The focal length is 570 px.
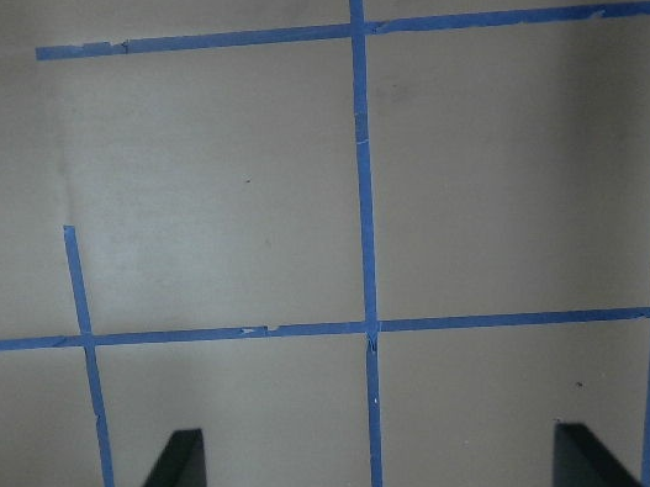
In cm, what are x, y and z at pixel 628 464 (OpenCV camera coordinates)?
(27.0, 19.7, 50.9)

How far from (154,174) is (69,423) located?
0.24 metres

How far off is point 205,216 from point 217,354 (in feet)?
0.40

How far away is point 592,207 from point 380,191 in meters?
0.17

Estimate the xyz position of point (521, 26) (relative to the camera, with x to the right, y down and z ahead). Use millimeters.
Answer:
(147, -163, 425)

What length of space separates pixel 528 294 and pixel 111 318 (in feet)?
1.16

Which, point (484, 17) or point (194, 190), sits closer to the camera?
point (484, 17)

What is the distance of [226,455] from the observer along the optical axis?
0.53 meters

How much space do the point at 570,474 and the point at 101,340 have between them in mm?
445

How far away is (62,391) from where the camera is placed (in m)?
0.52

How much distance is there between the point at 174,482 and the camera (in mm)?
121

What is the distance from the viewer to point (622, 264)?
465 millimetres

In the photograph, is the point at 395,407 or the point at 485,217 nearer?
the point at 485,217

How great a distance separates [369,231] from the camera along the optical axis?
468 millimetres

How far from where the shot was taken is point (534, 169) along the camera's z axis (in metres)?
0.45

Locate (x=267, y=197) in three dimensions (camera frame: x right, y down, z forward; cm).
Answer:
(-4.7, -3.7, 46.5)

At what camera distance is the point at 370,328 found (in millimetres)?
488

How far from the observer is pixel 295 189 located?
46.2 centimetres

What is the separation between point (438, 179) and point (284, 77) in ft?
0.48

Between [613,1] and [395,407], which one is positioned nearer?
[613,1]

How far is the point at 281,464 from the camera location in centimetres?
52.4
